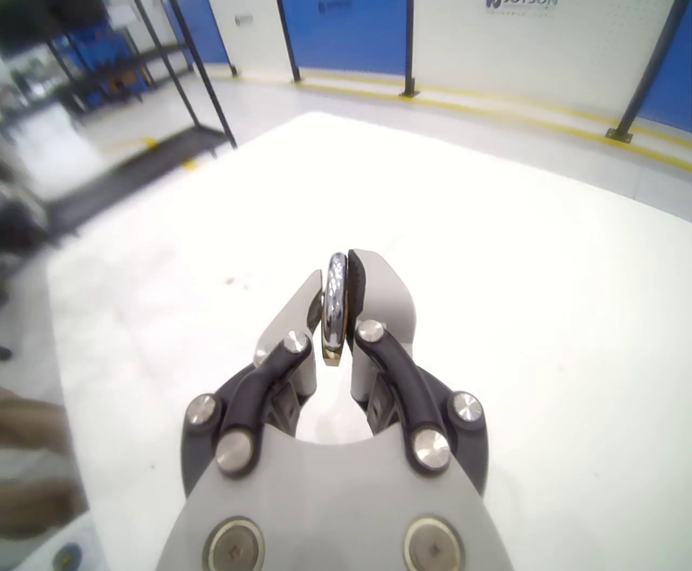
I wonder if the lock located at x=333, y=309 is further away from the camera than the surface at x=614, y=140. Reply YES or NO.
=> NO
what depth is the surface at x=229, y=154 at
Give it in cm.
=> 51.5 cm
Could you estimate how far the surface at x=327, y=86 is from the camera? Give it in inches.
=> 97.5 in
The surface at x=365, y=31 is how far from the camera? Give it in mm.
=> 2040 mm
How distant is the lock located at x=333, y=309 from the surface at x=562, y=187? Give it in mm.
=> 369 mm
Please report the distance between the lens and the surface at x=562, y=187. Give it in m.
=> 0.309 m
